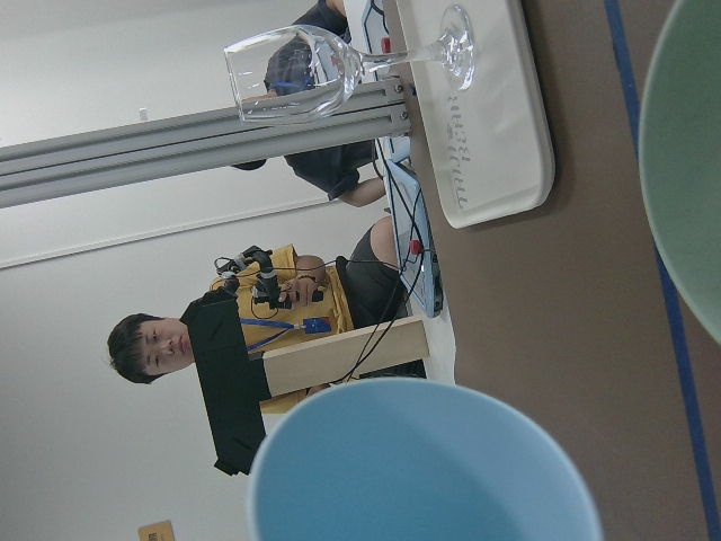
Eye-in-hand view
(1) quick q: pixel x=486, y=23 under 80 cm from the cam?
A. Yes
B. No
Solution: A. Yes
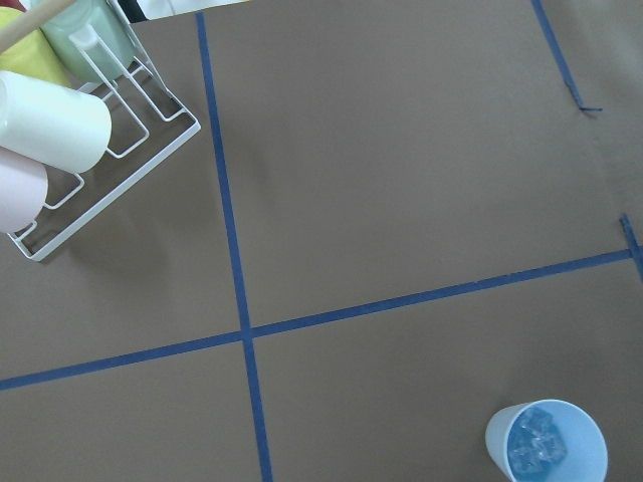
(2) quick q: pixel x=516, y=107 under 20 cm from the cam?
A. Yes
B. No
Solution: B. No
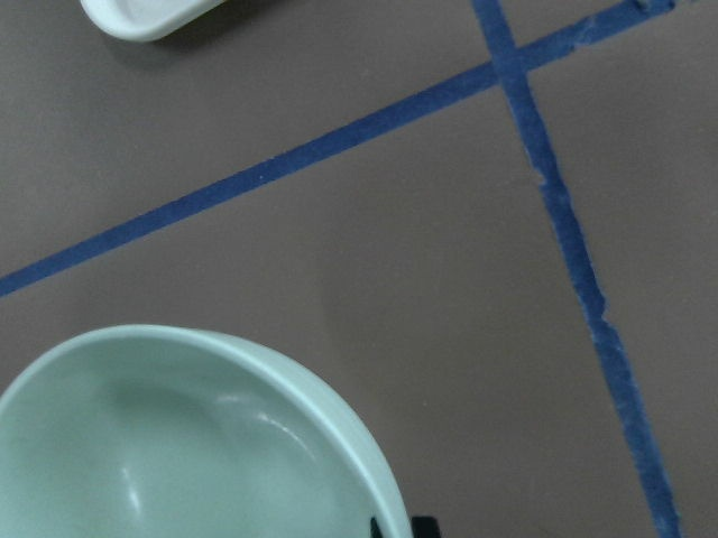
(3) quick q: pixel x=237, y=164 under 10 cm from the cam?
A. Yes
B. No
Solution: B. No
